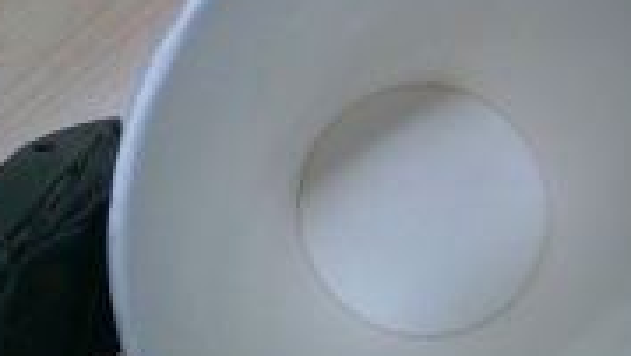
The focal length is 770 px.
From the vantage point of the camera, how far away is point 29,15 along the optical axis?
0.572 feet

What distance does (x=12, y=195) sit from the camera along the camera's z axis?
7.8cm

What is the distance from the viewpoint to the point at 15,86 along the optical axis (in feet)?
0.569

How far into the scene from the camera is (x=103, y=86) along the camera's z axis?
0.566ft

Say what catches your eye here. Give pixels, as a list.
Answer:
- cup (456, 206)

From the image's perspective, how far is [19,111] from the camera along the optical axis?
6.82 inches

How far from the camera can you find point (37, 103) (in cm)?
17.3

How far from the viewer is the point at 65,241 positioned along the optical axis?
7.7cm

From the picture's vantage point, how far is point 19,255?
0.236 feet
